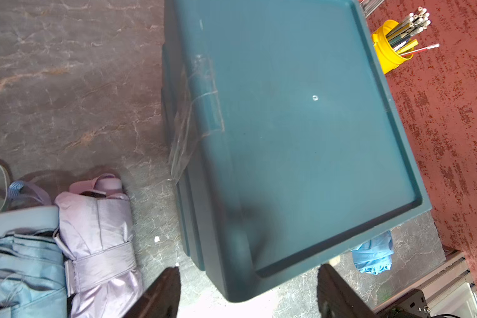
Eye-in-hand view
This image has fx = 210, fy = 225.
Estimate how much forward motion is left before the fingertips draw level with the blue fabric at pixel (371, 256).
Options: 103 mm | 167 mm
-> 167 mm
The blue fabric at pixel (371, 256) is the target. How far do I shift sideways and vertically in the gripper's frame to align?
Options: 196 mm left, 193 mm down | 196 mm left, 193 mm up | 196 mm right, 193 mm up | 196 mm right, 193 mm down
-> 196 mm right, 193 mm down
